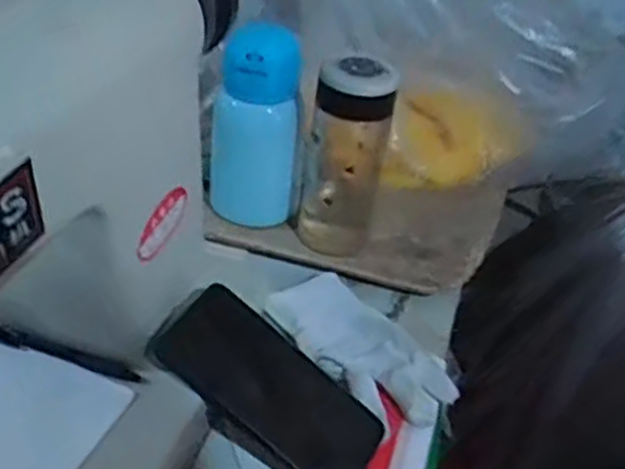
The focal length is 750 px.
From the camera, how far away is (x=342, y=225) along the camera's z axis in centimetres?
68.4

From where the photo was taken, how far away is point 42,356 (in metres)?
0.511

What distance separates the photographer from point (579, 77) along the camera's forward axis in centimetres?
85.7

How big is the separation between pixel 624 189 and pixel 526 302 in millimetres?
188

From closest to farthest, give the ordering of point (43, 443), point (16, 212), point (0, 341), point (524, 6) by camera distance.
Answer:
point (16, 212), point (43, 443), point (0, 341), point (524, 6)

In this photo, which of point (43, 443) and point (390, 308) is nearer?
point (43, 443)

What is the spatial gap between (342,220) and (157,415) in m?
0.265

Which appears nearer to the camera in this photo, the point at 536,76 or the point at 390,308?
the point at 390,308

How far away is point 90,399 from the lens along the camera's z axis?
1.605ft

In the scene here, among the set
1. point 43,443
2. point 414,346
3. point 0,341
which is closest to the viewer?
point 43,443

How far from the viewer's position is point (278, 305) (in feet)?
2.084

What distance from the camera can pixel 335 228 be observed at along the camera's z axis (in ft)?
2.251

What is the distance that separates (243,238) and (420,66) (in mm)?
333

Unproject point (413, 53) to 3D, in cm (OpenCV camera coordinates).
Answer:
(11.6, -20.9, 87.9)

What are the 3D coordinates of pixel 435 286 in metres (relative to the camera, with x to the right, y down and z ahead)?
(0.108, 0.046, 0.667)

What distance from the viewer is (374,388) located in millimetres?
575

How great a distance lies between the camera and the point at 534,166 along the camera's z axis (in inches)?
38.55

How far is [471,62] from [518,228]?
0.891ft

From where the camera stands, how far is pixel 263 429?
1.639 ft

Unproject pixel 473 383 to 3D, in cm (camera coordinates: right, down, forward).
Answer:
(22.6, 20.9, 106.5)

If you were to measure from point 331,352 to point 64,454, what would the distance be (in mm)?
225

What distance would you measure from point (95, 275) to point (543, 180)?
2.248 feet

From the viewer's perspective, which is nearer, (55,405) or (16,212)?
(16,212)
